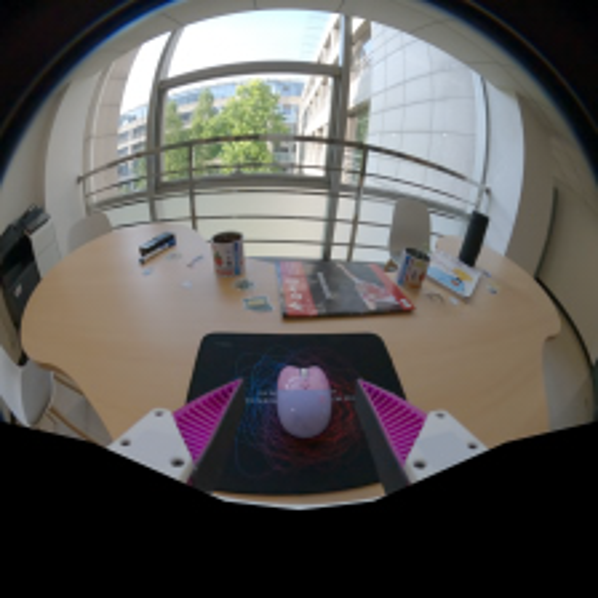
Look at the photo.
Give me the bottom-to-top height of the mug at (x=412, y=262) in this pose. Approx. 8.4 centimeters.
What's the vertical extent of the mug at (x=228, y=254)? Approx. 8.3 centimeters.
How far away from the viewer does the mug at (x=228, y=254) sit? Approx. 47.7 centimeters.
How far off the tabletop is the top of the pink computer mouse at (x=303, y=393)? Approx. 4.1 centimeters.
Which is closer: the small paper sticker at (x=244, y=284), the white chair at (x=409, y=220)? The small paper sticker.
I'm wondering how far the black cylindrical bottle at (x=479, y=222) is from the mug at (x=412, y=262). Approx. 45.0 centimeters.
